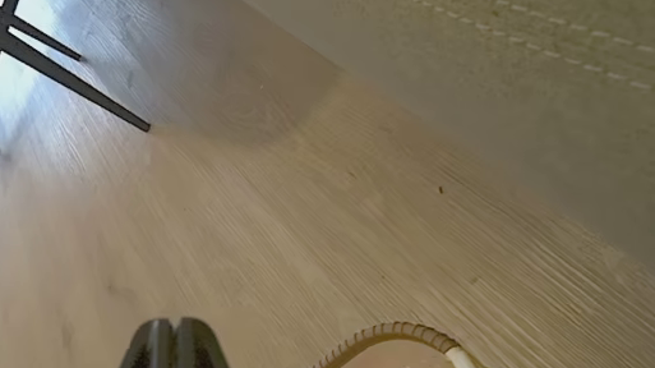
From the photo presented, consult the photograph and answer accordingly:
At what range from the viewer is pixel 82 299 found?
1.066 metres

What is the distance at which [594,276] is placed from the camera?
19.79 inches

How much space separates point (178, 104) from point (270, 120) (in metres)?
0.252

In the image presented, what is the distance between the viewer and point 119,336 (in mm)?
934

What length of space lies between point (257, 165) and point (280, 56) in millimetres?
150

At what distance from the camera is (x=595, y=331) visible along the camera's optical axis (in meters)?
0.490

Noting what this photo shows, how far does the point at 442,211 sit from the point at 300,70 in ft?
0.972

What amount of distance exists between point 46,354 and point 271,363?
2.103 feet

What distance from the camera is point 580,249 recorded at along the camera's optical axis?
516 mm

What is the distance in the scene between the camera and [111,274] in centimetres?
101.2

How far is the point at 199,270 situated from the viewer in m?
0.839

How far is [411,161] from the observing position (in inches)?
25.48

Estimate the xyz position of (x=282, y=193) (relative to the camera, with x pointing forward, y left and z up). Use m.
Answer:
(0.765, 0.054, -0.012)

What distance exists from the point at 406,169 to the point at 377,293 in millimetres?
124

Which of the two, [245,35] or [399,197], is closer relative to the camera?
[399,197]

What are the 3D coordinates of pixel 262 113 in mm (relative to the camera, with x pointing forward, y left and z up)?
(845, 87, 93)

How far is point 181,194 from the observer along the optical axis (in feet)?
3.041

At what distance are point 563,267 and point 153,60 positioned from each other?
0.821 metres

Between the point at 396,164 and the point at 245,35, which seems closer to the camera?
the point at 396,164

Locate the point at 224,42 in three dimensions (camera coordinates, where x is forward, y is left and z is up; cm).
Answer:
(96.3, 15.7, 21.4)
